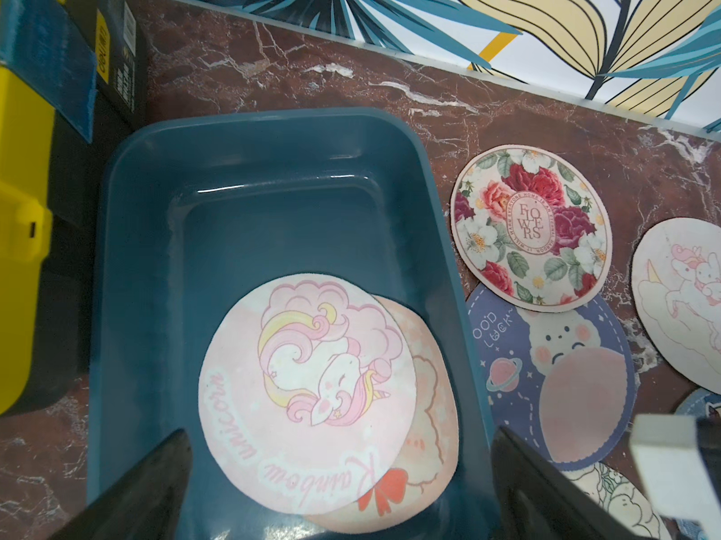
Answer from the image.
the spot at pixel 93,435 camera range (cm): 16.8
the spot at pixel 89,110 depth value (cm): 18.1
the spot at pixel 623,95 distance from lens (cm): 41.2
farther target (the spot at pixel 44,23, the spot at pixel 545,302): spot at pixel 545,302
the spot at pixel 538,214 camera distance (cm): 34.0
the spot at pixel 289,191 distance from lens (cm): 29.4
